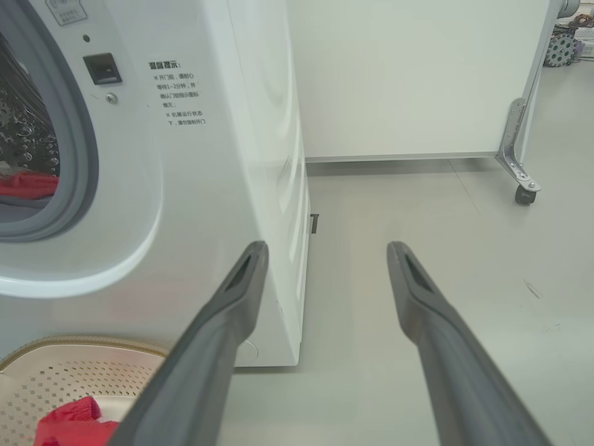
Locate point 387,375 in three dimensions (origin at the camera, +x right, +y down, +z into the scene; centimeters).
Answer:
(14.4, 24.5, 45.9)

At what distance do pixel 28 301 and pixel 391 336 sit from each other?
21.25 inches

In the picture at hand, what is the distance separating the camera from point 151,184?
11.60 inches

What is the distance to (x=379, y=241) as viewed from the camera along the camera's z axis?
721 mm

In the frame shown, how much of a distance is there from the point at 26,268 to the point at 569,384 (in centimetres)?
77.2

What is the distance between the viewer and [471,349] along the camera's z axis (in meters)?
0.066

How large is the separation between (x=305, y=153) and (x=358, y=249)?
0.349m

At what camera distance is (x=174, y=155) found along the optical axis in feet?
0.858

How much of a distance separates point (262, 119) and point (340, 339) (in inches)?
15.30

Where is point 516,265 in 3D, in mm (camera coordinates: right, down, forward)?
(468, 89, 605)

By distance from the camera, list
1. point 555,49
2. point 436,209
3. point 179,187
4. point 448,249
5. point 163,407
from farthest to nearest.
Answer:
1. point 555,49
2. point 436,209
3. point 448,249
4. point 179,187
5. point 163,407

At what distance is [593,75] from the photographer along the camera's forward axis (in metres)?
1.704

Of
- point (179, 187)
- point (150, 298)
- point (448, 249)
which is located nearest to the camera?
point (179, 187)

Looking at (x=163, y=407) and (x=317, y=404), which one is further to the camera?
(x=317, y=404)

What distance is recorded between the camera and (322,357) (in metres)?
0.501

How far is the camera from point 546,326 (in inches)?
19.07

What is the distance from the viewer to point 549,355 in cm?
44.2

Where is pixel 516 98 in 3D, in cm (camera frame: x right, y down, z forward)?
(57.4, -32.9, 77.0)

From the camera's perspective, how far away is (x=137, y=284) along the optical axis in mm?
361

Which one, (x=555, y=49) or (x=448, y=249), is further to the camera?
(x=555, y=49)

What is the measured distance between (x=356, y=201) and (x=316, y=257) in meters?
0.259

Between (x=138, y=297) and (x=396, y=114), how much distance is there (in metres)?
0.749
